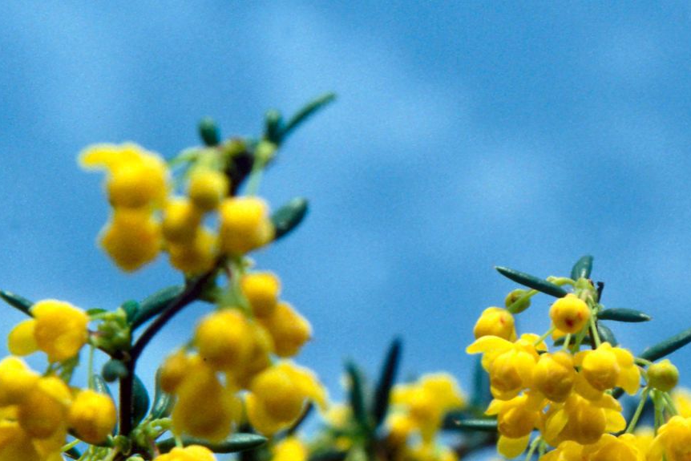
Of the yellow flower at (129, 174) and the green leaf at (224, 445), the one with the larger depth is the green leaf.
The estimated depth of the yellow flower cluster at (171, 212) from the camera is 8.1 inches.
The range from the camera to the point at (231, 345) is 8.1 inches.
